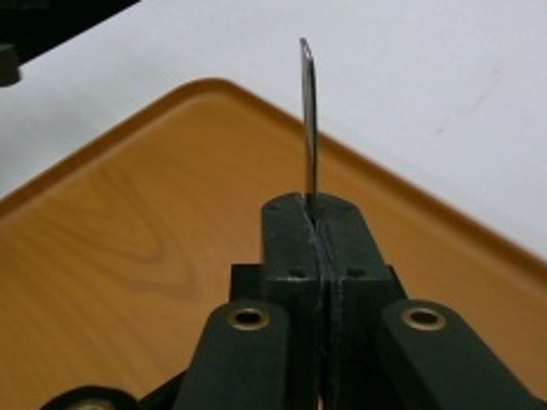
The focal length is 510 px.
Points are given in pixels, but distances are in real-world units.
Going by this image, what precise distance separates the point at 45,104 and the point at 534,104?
0.373 metres

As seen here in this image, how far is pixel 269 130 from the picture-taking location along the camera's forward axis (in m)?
0.347

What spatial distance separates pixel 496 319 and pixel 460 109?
0.494ft

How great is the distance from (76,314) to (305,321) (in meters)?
0.228

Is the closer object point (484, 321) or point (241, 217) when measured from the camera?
point (484, 321)

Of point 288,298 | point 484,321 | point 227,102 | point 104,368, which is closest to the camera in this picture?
point 288,298

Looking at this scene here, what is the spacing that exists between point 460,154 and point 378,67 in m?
0.106

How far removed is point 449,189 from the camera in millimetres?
287

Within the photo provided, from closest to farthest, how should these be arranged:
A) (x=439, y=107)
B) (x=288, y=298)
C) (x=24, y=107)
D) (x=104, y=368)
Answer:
1. (x=288, y=298)
2. (x=104, y=368)
3. (x=439, y=107)
4. (x=24, y=107)

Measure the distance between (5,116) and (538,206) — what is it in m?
0.409

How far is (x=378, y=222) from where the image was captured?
277mm

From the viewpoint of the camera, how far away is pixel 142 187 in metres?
0.334

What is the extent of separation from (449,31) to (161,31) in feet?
0.840

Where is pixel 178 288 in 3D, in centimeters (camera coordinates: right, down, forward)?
(-5.1, 4.5, 27.4)

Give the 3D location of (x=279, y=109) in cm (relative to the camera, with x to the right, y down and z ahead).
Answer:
(0.4, -6.3, 34.0)

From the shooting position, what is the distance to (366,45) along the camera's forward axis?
1.296ft

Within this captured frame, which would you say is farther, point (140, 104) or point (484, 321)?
point (140, 104)

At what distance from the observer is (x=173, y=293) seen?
0.272 m

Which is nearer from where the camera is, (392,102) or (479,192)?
(479,192)

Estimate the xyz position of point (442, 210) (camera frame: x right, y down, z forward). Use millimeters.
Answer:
(87, 3, 265)

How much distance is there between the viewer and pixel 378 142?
32.2cm

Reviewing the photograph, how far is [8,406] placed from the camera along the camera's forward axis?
24.6 cm

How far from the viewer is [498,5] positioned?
0.395m
